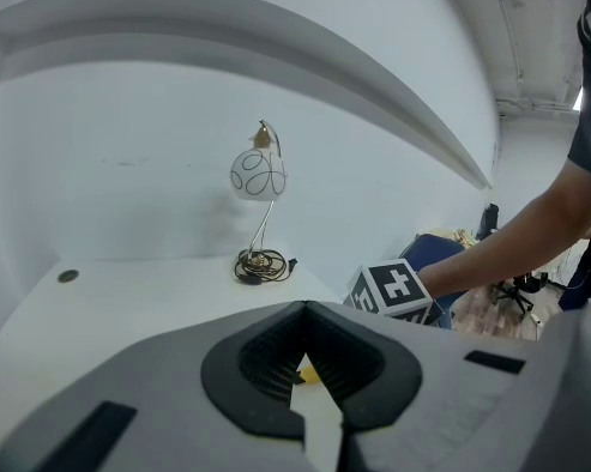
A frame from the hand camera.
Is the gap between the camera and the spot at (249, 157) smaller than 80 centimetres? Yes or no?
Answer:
yes
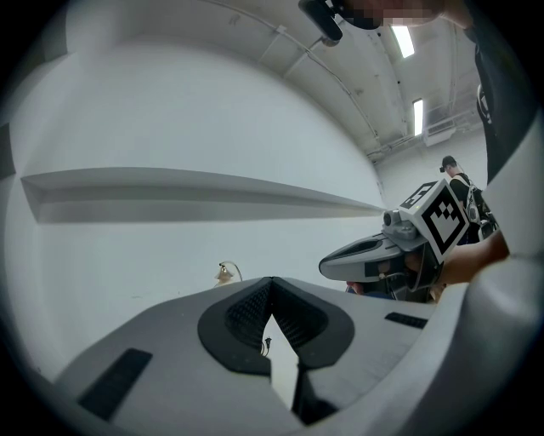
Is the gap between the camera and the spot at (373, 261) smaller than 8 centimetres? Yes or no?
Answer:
no
